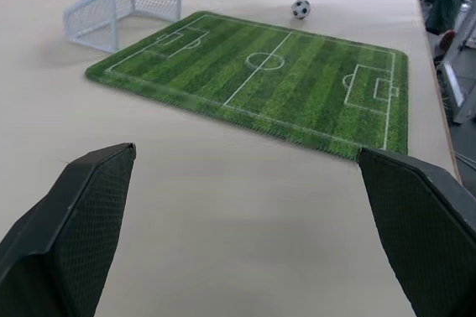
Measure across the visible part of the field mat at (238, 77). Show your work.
Real size: about 23.7 cm
Edges: (117, 53), (407, 112)
Size in pixels = sqrt((407 - 117)^2 + (112 - 53)^2) = 296 px
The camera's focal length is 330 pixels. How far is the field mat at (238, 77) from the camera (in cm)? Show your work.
Depth = focal length * real size / size in pixels = 330 * 23.7 / 296 = 26.4 cm
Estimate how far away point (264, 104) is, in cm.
23.0
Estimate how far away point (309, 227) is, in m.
0.15
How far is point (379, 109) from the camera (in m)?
0.23
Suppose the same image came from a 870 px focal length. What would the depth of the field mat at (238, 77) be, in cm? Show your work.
Depth = focal length * real size / size in pixels = 870 * 23.7 / 296 = 69.7 cm
